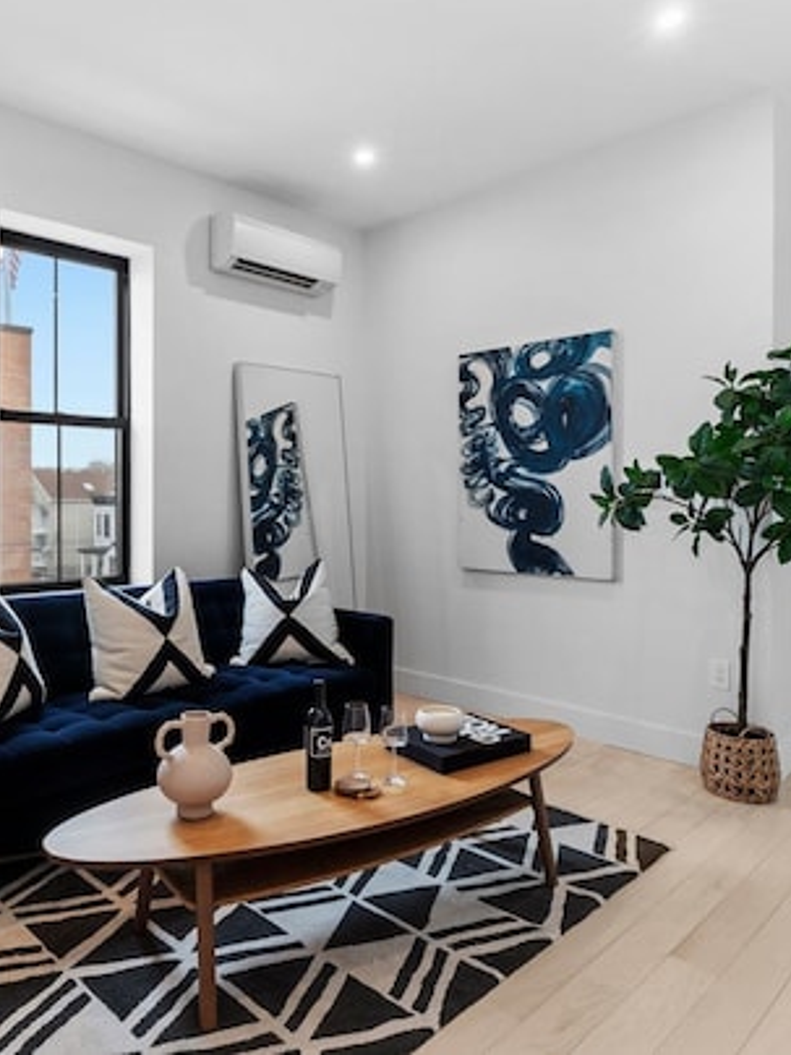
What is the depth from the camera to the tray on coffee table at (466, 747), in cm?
241.4
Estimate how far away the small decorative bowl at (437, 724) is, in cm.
245.5
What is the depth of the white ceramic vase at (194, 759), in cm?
199.8
